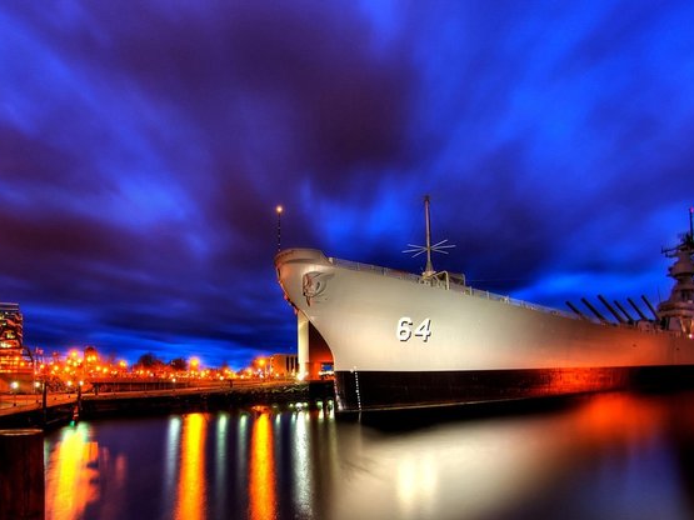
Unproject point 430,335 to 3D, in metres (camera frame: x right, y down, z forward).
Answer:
(3.86, 3.54, 25.49)

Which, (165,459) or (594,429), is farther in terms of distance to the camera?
(594,429)

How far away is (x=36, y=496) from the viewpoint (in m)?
3.84

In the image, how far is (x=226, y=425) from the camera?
87.3 feet

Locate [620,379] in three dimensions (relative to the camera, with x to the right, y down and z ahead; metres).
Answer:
(19.51, 8.57, 40.28)

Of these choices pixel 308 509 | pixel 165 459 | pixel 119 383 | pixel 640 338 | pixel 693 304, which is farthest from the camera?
pixel 119 383

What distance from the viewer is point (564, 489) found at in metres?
13.8

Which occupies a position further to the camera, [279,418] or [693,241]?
[693,241]

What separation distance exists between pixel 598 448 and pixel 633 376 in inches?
1017

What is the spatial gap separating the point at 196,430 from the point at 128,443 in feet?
14.1

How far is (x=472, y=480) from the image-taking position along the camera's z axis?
14.6 m

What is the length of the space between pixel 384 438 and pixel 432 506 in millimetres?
8851

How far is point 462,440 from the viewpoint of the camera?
2022 cm

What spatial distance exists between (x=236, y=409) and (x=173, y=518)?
2616 centimetres

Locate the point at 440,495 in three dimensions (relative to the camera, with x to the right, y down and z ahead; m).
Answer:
(2.23, 5.69, 13.18)

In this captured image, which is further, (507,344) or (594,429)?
(507,344)

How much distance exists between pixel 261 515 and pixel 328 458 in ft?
21.8

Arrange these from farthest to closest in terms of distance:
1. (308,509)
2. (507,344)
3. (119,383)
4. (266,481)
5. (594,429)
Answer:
1. (119,383)
2. (507,344)
3. (594,429)
4. (266,481)
5. (308,509)

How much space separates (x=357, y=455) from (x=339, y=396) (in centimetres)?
866

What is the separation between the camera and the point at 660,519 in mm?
11735

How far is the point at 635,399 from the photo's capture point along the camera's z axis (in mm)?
36016

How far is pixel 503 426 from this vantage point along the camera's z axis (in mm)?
23739

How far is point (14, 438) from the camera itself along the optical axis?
147 inches
